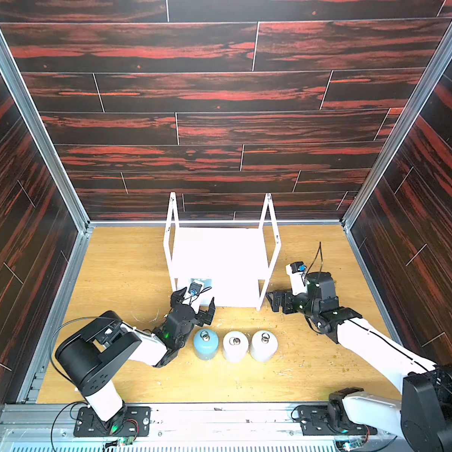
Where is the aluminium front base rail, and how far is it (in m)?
(11, 427), 0.743 m
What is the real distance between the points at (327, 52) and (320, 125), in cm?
21.2
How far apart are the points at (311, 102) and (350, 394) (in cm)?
81.7
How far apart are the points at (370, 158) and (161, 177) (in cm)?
77.5
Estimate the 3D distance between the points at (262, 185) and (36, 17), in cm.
83.8
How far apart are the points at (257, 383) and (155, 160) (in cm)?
81.6
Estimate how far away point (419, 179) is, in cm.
84.3
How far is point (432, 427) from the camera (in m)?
0.406
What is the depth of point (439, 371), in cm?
44.6
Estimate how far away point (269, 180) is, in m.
1.082
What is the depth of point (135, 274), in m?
1.083
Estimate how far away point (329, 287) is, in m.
0.669
